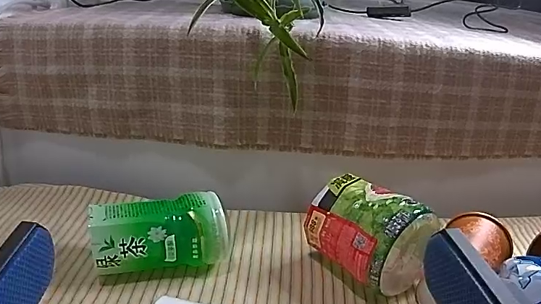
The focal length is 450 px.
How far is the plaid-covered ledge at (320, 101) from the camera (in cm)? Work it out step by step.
Actual size ≈ 13.9 cm
Edge pixels: (318, 152), (324, 28)
Size in pixels = √((324 - 318)² + (152 - 28)²) = 124 px
Depth = focal length · actual size / size in pixels = 450 · 13.9 / 124 = 50.4 cm
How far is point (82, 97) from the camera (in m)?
0.50
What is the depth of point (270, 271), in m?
0.38
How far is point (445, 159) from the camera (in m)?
0.48
